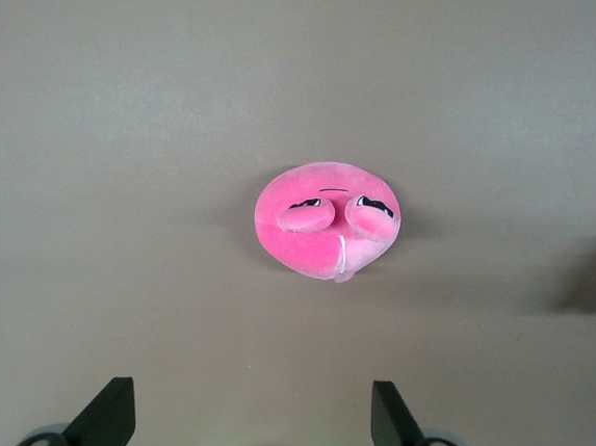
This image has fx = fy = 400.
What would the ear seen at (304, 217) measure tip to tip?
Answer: 5.9 cm
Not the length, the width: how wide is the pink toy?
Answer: 17.3 cm
